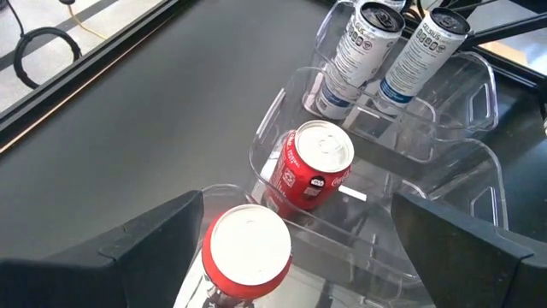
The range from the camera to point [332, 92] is 38.2 cm.
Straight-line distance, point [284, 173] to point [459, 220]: 17.7 cm.
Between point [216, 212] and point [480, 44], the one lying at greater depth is point [480, 44].
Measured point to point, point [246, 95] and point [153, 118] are 14.0 cm apart.
